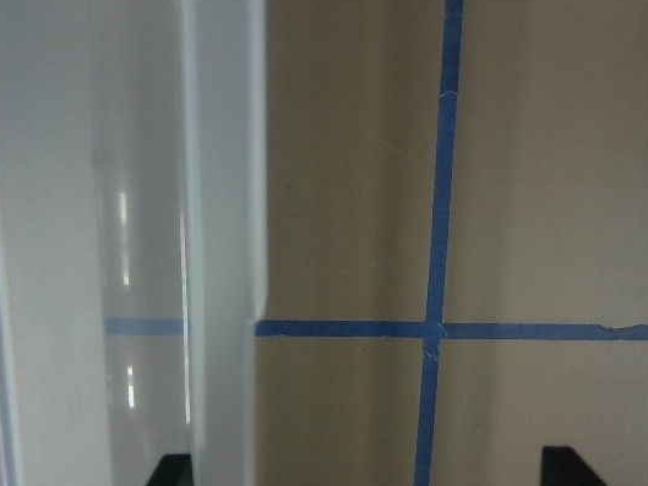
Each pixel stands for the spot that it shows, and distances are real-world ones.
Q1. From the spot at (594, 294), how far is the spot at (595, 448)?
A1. 4 in

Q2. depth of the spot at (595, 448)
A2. 14 in

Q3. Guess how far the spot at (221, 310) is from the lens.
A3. 13 in

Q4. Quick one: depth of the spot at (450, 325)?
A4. 13 in

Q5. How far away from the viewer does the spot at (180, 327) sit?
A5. 13 in

